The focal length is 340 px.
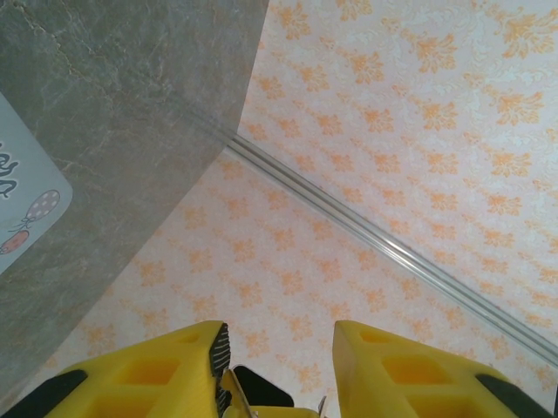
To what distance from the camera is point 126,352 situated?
72 millimetres

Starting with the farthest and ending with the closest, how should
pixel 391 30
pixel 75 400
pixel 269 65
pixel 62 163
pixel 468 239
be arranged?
1. pixel 468 239
2. pixel 269 65
3. pixel 391 30
4. pixel 62 163
5. pixel 75 400

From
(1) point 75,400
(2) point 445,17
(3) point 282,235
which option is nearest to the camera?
(1) point 75,400

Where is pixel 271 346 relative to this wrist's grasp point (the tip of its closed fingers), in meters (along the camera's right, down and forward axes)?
(-0.007, 0.234, 0.580)

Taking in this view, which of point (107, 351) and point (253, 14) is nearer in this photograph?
point (253, 14)

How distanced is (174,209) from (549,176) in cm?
64.8

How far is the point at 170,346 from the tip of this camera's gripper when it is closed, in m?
0.031

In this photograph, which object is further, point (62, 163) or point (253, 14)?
point (253, 14)

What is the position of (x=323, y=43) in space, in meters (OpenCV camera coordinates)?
(0.071, -0.240, 0.493)

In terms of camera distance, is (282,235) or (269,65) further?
(282,235)

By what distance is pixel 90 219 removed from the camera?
37.4cm

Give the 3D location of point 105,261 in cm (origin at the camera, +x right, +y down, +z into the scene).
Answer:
(-24.5, 7.5, 49.2)

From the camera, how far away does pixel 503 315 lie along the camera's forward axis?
31.23 inches

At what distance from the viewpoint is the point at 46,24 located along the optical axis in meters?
0.188

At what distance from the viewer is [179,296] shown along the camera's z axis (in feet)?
2.184

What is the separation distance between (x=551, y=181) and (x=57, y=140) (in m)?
0.594

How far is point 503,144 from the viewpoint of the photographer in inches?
18.54

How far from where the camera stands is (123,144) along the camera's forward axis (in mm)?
341

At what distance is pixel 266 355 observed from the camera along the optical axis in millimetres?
665

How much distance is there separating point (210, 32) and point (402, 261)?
25.45 inches

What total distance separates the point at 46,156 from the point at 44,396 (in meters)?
0.107

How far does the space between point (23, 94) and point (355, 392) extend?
236mm

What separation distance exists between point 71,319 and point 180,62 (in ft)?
1.353

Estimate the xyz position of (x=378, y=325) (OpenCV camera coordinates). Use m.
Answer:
(0.226, 0.251, 0.743)

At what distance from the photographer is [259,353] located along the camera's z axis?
0.664m

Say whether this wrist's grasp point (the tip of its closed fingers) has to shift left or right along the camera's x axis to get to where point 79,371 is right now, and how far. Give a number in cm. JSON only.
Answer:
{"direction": "left", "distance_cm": 3.8}

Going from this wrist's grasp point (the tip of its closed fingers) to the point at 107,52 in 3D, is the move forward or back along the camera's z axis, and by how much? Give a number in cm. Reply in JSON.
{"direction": "forward", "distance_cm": 15.0}
